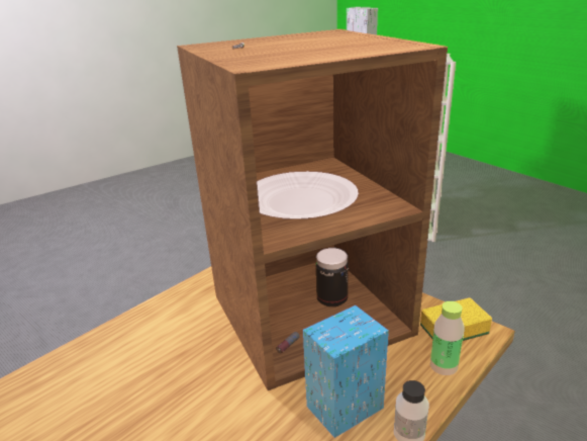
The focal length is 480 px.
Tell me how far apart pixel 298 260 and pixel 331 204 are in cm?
30.7

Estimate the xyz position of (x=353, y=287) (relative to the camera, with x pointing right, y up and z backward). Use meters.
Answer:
(0.124, -0.140, -0.995)

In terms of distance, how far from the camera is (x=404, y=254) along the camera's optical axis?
833 millimetres

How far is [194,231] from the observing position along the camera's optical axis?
2762 millimetres

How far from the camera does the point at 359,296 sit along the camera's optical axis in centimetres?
96.6

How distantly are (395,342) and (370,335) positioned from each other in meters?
0.230

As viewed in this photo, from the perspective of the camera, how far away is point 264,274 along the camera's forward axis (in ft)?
2.223

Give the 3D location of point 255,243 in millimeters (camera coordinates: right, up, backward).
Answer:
(-52, -31, -651)

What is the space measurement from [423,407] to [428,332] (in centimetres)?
24.6

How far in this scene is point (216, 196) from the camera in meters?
0.782

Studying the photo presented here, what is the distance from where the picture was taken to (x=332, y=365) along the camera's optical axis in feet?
2.048

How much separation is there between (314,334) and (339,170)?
376 mm

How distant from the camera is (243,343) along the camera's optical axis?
0.859 metres

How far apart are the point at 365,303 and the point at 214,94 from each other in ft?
1.660

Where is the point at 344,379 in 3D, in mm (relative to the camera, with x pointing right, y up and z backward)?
(69, -216, -645)

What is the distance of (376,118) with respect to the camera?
0.823 meters

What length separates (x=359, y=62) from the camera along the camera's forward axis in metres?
0.610

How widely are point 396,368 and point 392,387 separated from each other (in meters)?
0.045
